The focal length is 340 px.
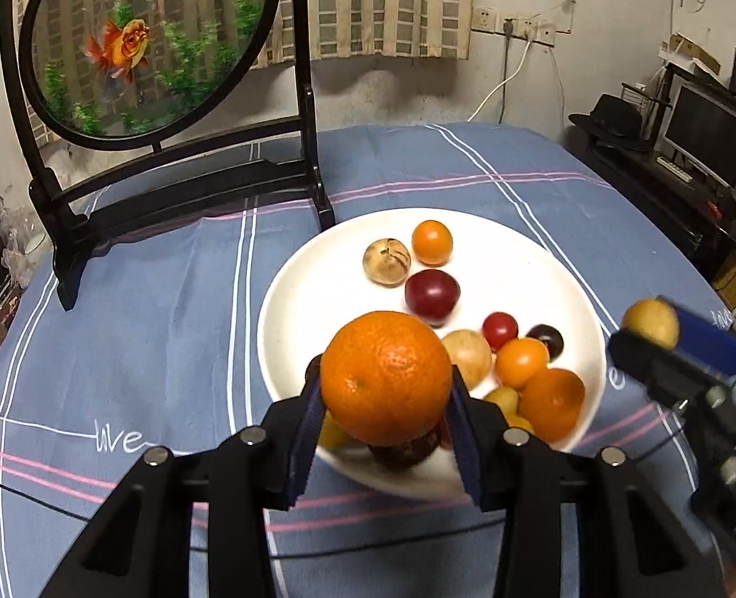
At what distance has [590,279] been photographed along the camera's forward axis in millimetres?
278

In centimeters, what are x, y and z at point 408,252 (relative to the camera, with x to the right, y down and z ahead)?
(3.3, -3.9, 27.5)

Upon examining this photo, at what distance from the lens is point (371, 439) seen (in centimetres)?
10.1

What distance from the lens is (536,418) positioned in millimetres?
163

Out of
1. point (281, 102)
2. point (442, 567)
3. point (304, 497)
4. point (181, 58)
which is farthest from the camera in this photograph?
point (281, 102)

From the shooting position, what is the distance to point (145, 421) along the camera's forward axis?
19.9 cm

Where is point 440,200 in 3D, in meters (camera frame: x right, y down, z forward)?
(0.082, -0.112, 0.363)

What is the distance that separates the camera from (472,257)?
0.299 meters

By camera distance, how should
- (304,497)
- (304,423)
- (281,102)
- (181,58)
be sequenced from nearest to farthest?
(304,423) < (304,497) < (181,58) < (281,102)

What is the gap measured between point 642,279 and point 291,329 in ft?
1.159

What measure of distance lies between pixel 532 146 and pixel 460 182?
21.2cm

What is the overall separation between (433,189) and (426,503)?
1.079 ft

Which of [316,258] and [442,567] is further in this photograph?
[316,258]

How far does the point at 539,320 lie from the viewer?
0.826 feet

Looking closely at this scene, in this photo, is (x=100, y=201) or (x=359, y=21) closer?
(x=100, y=201)

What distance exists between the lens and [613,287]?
269 mm

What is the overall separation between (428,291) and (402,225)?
0.097 meters

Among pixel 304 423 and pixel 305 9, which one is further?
pixel 305 9

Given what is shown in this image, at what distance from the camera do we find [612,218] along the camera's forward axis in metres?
0.340

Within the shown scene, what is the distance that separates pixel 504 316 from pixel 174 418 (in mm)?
255

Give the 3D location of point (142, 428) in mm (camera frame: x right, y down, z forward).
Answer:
(-166, 96, 192)

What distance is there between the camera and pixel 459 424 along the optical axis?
92 mm

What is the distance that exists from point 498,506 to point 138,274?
1.241 ft
